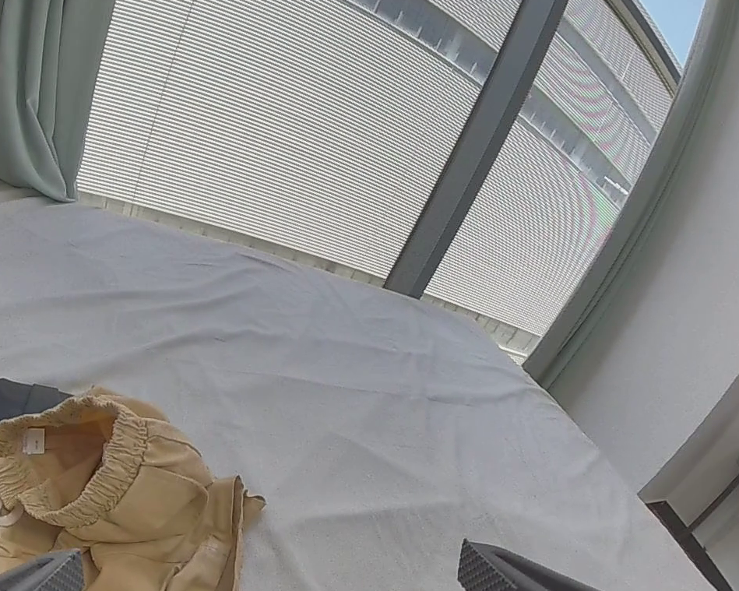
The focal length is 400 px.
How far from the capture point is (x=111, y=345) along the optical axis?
50.8cm

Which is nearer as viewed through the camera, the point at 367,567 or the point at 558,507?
the point at 367,567

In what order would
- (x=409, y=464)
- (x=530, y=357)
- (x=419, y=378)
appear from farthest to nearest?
(x=530, y=357), (x=419, y=378), (x=409, y=464)

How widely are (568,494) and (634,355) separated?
4.701 feet

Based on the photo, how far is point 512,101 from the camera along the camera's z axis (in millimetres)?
1483

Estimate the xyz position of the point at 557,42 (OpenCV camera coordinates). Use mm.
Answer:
(796, -1013, 1501)

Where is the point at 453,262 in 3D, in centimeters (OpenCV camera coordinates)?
(35.3, -13.9, 173.8)

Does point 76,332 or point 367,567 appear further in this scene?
point 76,332

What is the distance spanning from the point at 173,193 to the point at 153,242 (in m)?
0.304

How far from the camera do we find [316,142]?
134.2 centimetres

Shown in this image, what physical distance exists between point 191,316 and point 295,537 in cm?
46.2

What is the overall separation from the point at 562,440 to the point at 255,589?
1061 millimetres

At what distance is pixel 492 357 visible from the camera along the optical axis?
4.969ft

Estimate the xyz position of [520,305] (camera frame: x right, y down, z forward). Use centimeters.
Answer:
(75.5, 3.8, 203.6)

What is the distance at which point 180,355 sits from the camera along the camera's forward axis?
1.909ft

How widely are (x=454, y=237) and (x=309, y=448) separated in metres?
1.263

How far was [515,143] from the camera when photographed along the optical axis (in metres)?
1.609

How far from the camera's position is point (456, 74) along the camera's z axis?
147.6 cm

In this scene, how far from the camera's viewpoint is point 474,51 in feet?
4.815

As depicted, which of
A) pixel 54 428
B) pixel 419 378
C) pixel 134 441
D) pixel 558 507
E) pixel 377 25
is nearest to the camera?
pixel 134 441

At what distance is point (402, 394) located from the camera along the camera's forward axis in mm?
854

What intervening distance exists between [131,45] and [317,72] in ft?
1.866
